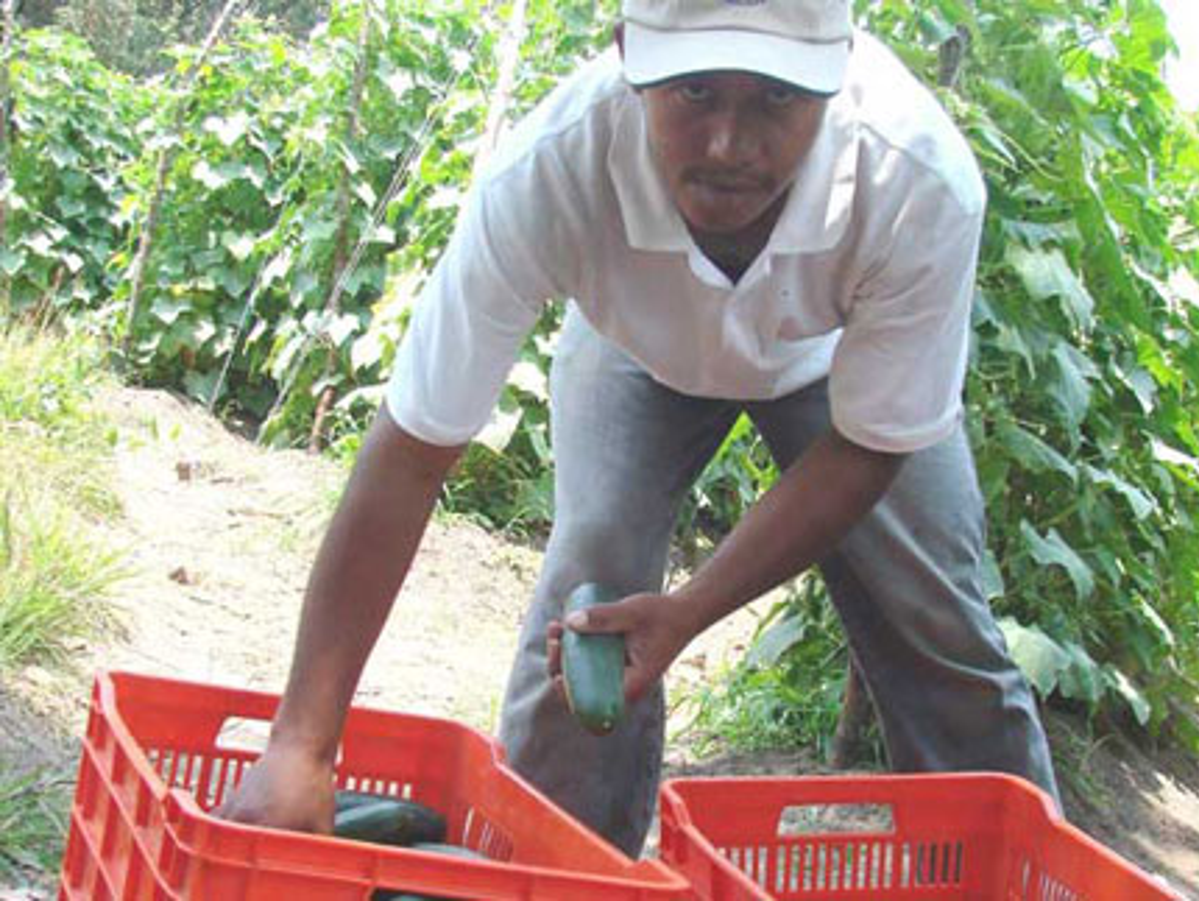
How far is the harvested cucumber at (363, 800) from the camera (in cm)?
198.1
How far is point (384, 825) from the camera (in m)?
1.954
